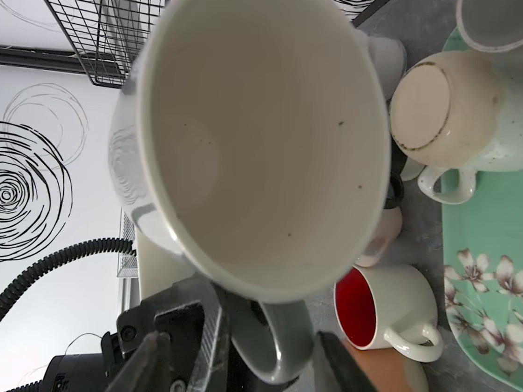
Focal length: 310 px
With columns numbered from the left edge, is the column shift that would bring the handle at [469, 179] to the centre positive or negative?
negative
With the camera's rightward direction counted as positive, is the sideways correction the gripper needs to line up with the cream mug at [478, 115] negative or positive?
positive
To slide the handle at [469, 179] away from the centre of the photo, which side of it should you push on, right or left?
left
